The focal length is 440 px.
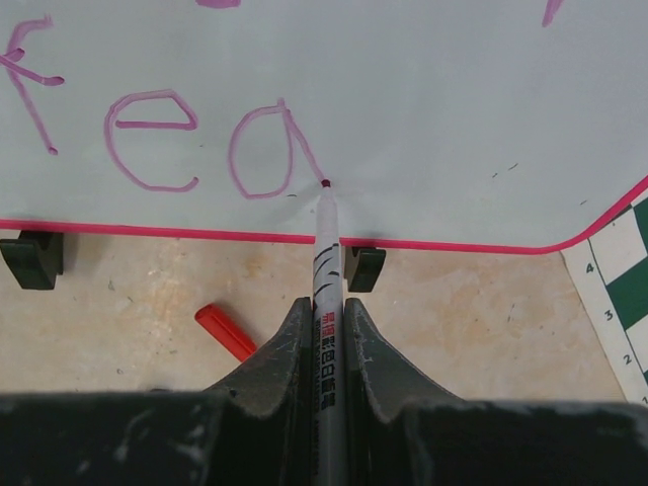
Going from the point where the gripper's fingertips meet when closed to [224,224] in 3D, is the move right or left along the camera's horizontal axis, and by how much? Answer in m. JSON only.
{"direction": "left", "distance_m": 0.048}

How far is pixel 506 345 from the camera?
26.7 cm

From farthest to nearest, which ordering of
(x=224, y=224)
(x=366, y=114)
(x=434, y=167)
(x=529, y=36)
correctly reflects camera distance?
(x=224, y=224)
(x=434, y=167)
(x=366, y=114)
(x=529, y=36)

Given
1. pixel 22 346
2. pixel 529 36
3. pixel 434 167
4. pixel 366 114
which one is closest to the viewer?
pixel 529 36

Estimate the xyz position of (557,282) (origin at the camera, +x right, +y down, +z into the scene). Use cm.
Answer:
(14.7, 2.5, 26.7)

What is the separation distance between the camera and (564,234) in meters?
0.225

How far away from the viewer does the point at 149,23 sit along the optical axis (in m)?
0.123

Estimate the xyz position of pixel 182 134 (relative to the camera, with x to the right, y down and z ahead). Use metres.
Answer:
(-0.050, -0.038, 0.157)

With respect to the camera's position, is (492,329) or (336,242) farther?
(492,329)

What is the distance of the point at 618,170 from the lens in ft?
0.603

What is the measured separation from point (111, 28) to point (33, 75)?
3.2cm

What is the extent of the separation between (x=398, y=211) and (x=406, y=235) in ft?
0.071

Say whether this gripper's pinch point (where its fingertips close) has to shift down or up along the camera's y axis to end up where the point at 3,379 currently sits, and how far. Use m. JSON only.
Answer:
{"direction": "down", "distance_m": 0.046}

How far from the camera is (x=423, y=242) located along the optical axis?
0.732ft

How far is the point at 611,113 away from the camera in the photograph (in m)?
0.156

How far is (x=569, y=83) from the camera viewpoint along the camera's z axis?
5.69 inches

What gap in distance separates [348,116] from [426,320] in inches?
5.73

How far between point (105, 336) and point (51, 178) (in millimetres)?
92

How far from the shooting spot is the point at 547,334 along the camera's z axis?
27.1 centimetres

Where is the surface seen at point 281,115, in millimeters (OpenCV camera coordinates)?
(-14, -44, 152)

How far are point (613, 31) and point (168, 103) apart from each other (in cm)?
14.2

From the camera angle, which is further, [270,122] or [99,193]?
[99,193]

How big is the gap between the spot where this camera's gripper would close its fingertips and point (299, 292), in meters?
0.094

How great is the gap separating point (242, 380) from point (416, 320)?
7.49 inches

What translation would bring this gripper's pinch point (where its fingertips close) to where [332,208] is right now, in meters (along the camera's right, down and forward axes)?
(0.000, -0.035, 0.021)

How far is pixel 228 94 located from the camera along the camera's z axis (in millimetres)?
144

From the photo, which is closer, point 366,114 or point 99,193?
point 366,114
